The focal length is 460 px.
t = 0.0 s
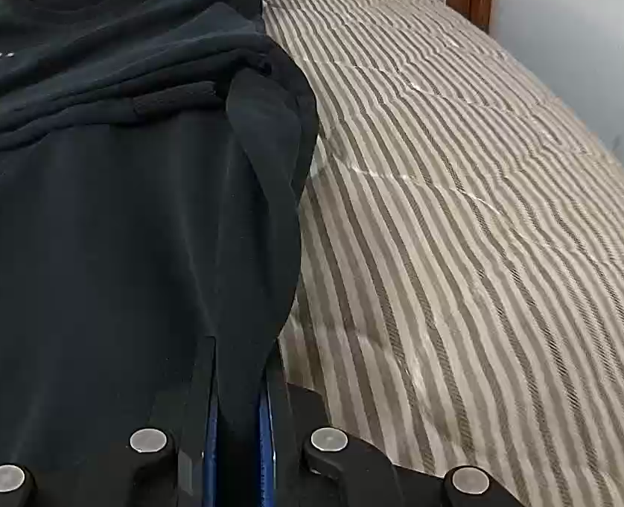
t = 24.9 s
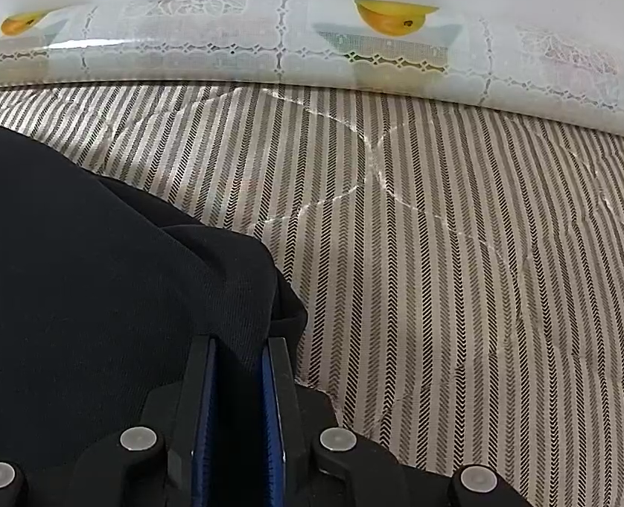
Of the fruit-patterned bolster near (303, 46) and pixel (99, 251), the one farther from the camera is the fruit-patterned bolster near (303, 46).
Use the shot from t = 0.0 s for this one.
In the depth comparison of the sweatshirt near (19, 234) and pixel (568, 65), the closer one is the sweatshirt near (19, 234).
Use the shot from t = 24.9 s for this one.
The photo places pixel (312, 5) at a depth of 0.259 m.
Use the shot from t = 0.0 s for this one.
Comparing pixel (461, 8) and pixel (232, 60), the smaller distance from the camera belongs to pixel (232, 60).
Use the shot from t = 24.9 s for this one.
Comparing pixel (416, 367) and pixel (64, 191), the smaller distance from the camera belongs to pixel (64, 191).
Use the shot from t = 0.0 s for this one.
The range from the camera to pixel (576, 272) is 0.211 m.
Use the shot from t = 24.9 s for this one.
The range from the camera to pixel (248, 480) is 0.109 m.
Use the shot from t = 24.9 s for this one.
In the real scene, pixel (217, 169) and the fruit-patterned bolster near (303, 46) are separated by 0.092 m, point to point.
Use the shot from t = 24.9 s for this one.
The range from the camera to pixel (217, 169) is 0.233 m.
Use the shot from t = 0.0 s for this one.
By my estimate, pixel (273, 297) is 0.144 m from the camera.
